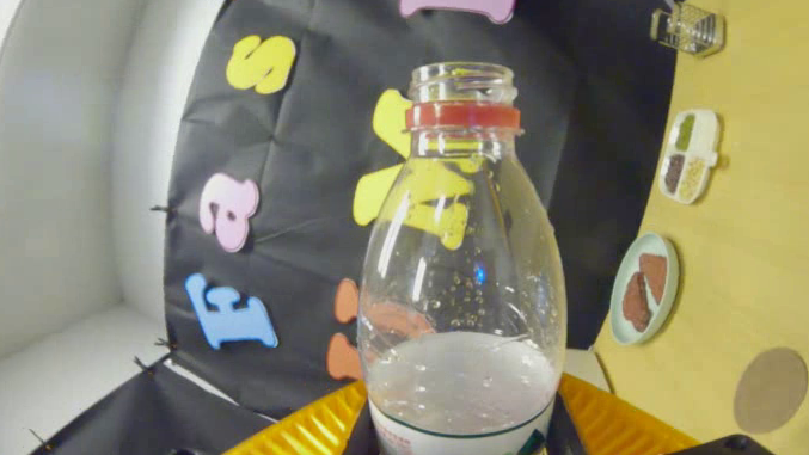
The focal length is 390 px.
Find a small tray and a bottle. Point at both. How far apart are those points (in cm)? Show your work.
Small tray: pixel (649, 246), depth ≈ 59.5 cm
Bottle: pixel (463, 290), depth ≈ 9.3 cm
Offset across the image ≈ 32.4 cm
Depth offset = 59.5 - 9.3 = 50.2 cm
Distance = √(offset across the image² + depth offset²) = √(32.4² + 50.2²) = 59.7 cm
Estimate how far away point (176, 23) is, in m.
1.068
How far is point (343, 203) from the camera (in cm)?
91.5
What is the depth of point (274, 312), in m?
1.001
